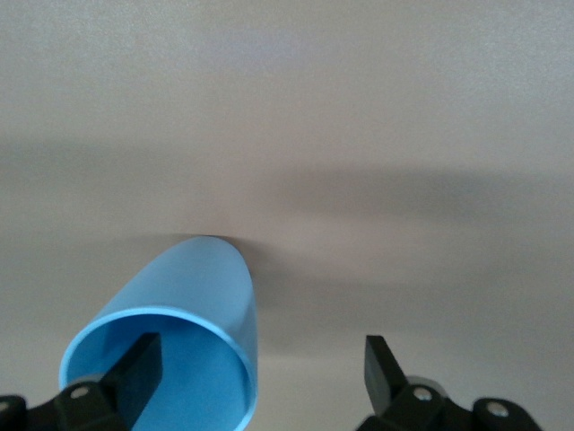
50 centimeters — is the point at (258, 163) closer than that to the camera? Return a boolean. true
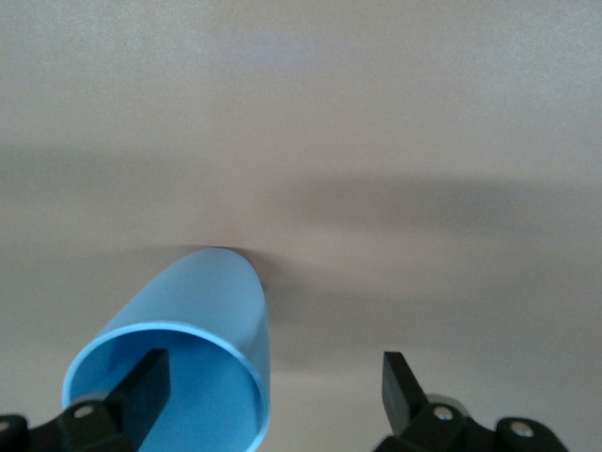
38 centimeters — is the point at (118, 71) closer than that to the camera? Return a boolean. true
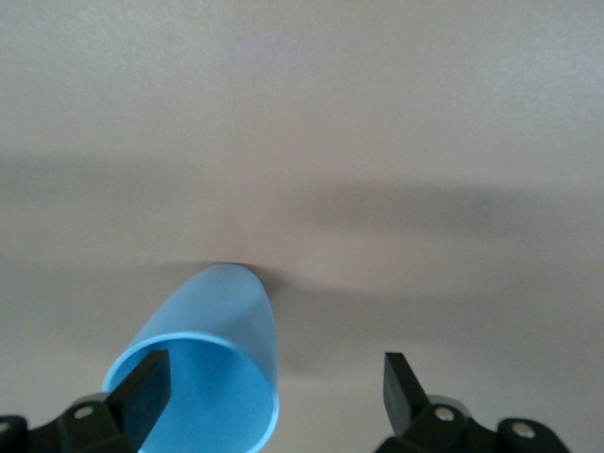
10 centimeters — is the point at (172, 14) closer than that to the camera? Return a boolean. false
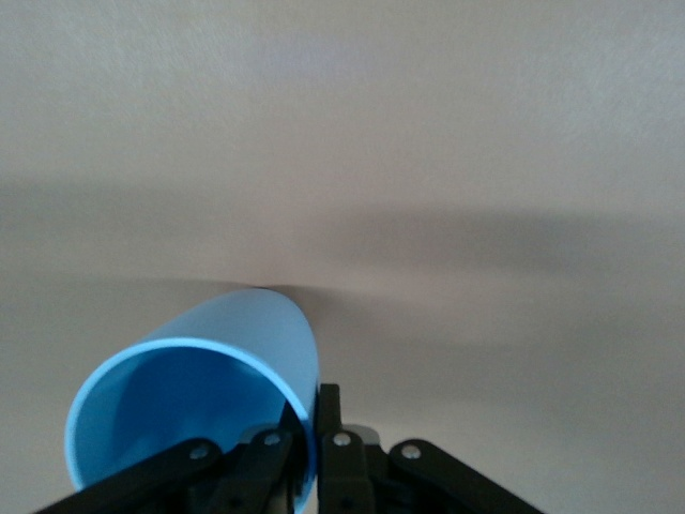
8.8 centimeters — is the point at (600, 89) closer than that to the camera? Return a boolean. false
